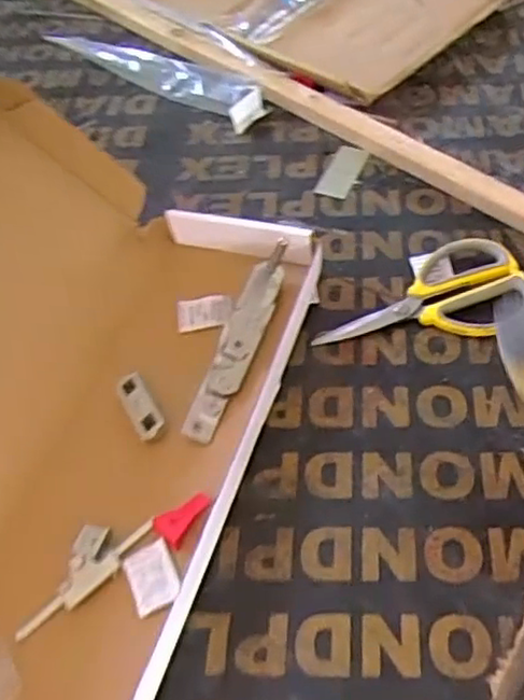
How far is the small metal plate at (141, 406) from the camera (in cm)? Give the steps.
Endpoints: (124, 376), (157, 437)
Real size ≈ 4.7 cm
Size in the image = √((157 − 124)² + (437 − 376)²) = 69 px
Focal length ≈ 710 px
Depth = focal length × real size ÷ size in the image = 710 × 4.7 ÷ 69 = 48.4 cm
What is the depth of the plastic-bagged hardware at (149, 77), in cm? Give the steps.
Endpoints: (49, 34), (249, 128)
Real size ≈ 23.1 cm
Size in the image = √((249 − 49)² + (128 − 34)²) = 221 px
Depth = focal length × real size ÷ size in the image = 710 × 23.1 ÷ 221 = 74.2 cm
